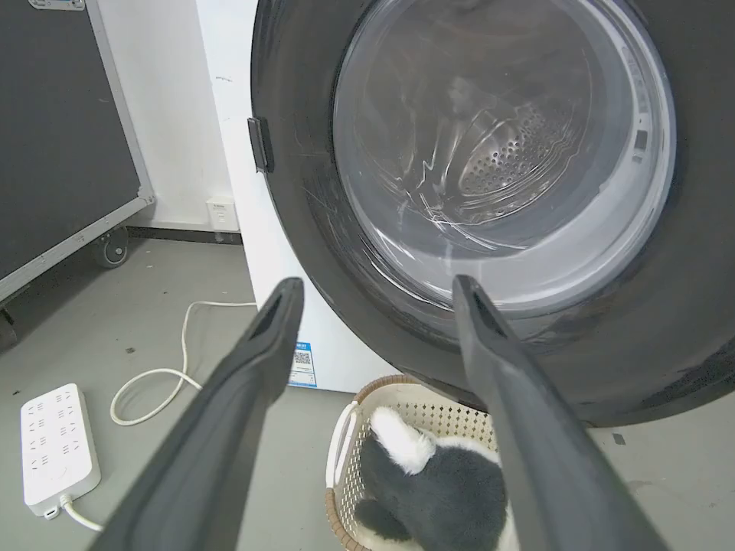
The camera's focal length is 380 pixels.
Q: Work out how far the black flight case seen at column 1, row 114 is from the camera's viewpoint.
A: 0.760 metres.
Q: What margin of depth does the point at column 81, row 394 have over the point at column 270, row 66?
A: 0.356 metres.
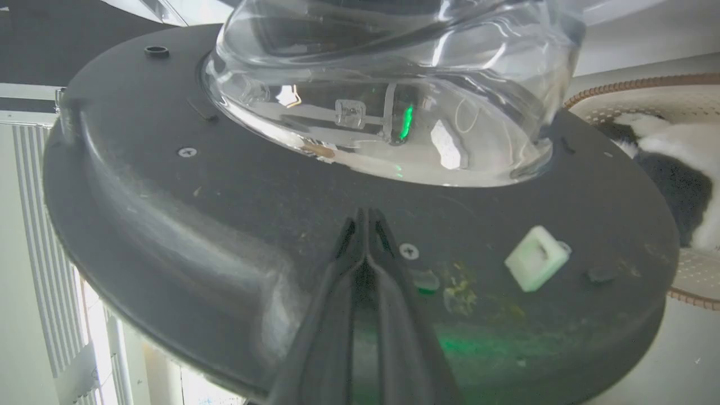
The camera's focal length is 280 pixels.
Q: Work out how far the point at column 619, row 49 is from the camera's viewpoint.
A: 0.348 metres.
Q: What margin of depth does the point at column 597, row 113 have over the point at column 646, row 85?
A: 0.075 metres.
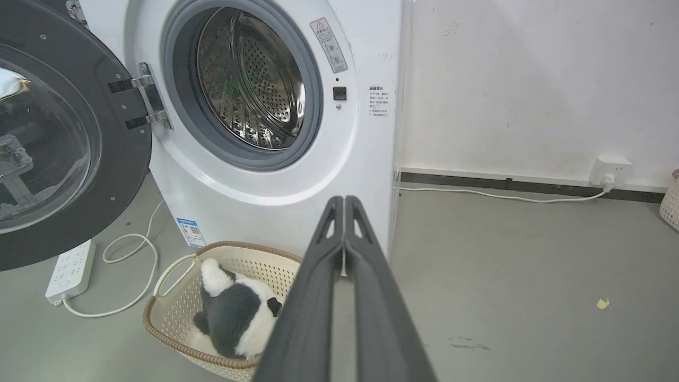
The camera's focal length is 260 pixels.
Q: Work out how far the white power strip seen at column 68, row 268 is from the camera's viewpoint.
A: 0.765 metres.
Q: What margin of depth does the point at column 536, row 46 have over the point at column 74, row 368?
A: 0.201 metres.
